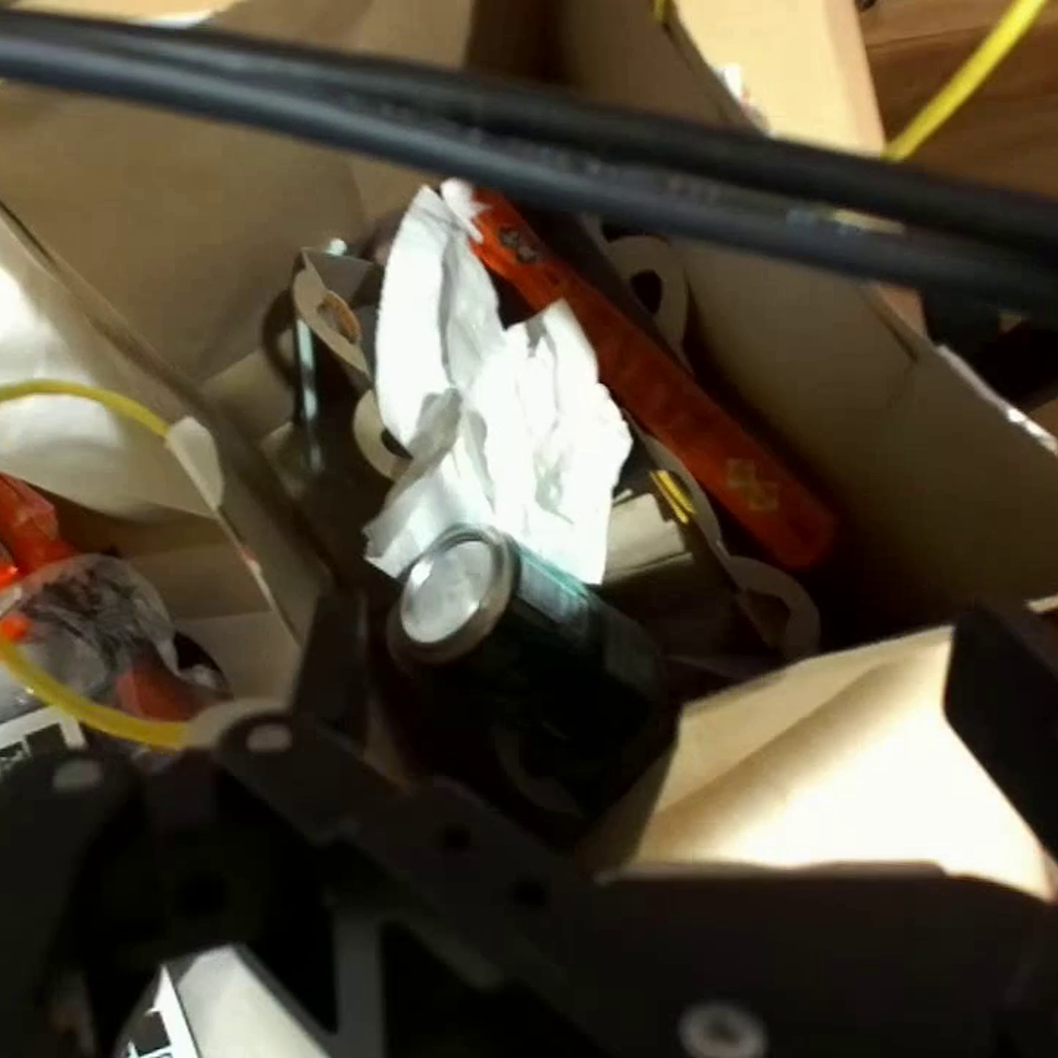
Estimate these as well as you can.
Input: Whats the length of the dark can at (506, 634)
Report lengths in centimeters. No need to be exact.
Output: My estimate is 11 cm.
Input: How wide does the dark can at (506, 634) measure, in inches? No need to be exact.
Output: 2 in, roughly.
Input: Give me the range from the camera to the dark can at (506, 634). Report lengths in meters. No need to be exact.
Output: The depth is 0.38 m.
